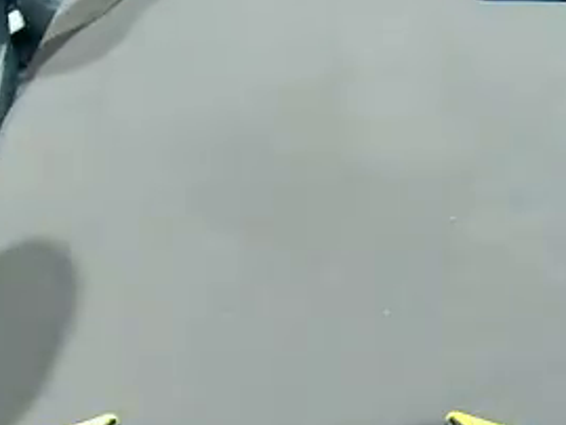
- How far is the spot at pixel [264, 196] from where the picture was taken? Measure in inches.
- The spot at pixel [264, 196] sits 12.9 in from the camera.
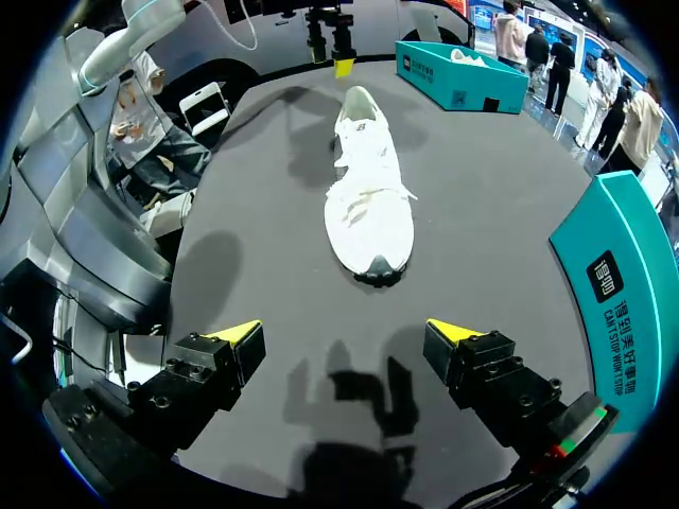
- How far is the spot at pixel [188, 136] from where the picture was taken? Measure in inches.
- The spot at pixel [188, 136] sits 40.3 in from the camera.
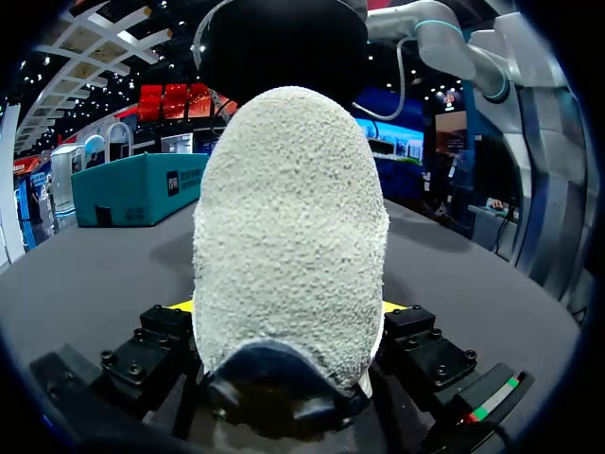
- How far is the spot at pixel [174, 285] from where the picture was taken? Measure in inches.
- The spot at pixel [174, 285] sits 6.5 in from the camera.
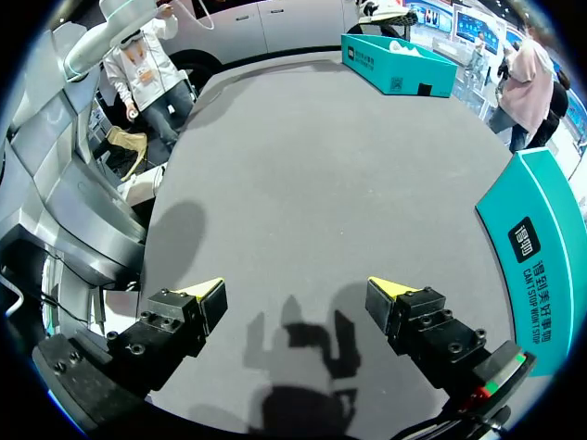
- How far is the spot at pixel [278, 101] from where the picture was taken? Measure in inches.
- The spot at pixel [278, 101] sits 18.6 in from the camera.
